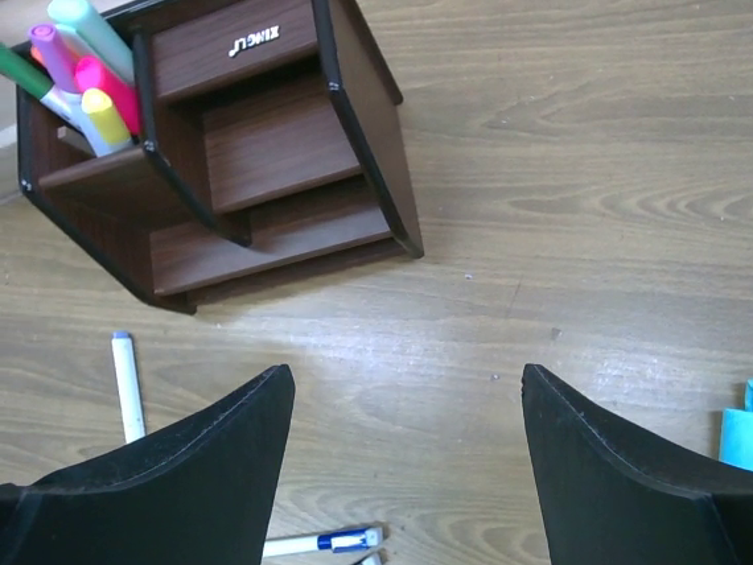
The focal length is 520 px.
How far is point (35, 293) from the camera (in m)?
0.427
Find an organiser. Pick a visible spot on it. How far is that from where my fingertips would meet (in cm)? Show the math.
Where the fingertips would meet: at (404, 377), depth ≈ 14.9 cm
Organiser: at (266, 164), depth ≈ 29.4 cm
Ahead = object depth - fingertip depth = 29.4 - 14.9 = 14.5 cm
Right of the fingertips ≈ -8.5 cm
Down from the fingertips ≈ -10.2 cm
Straight-line distance = sqrt(ahead^2 + right^2 + down^2) = sqrt(14.5^2 + (-8.5)^2 + (-10.2)^2) = 19.7 cm
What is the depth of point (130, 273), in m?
0.328
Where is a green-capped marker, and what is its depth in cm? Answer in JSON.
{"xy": [33, 85], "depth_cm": 27.9}
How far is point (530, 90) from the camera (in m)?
0.362
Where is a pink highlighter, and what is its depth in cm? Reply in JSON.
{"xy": [93, 74], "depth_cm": 24.6}
